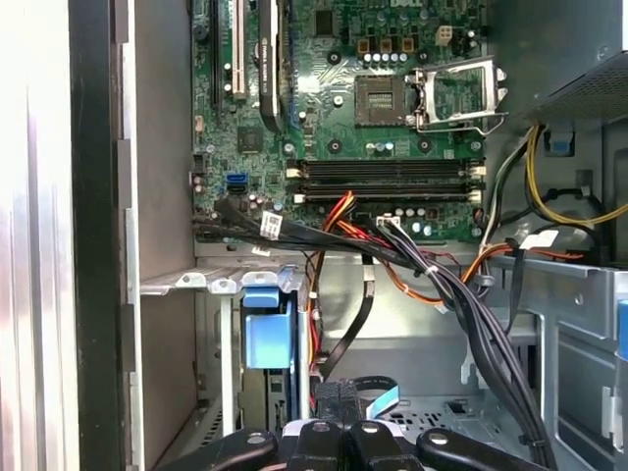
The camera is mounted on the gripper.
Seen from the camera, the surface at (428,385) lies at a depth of 34.8 cm.
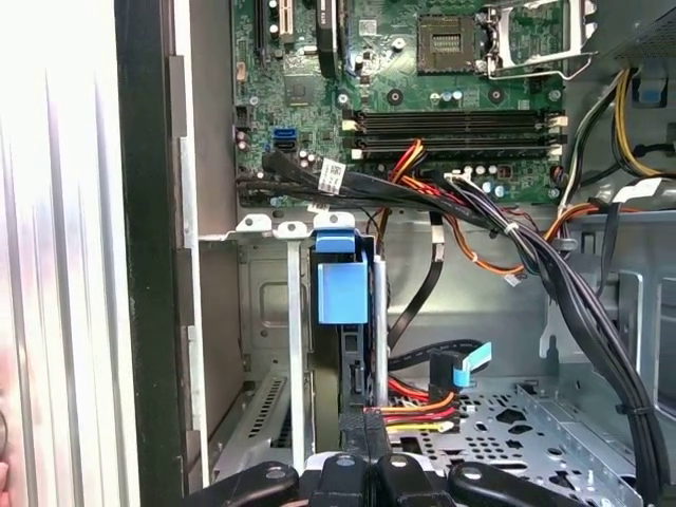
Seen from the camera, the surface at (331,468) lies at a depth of 10.4 cm.
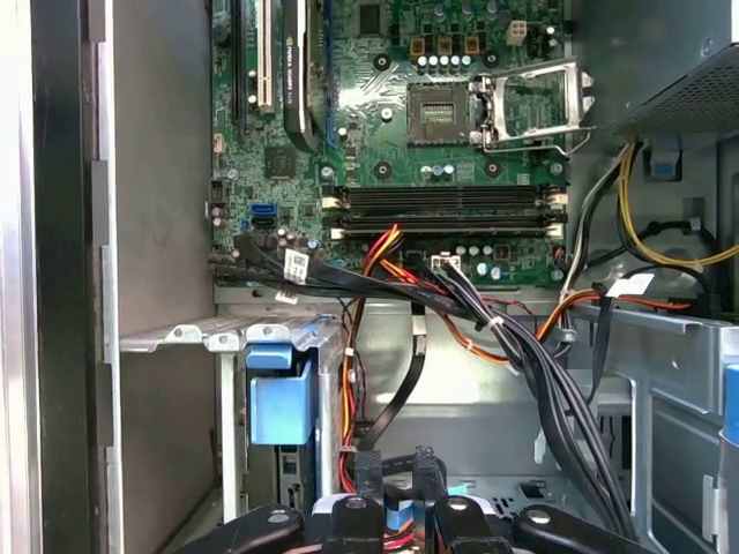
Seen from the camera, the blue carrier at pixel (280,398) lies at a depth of 17.9 cm.
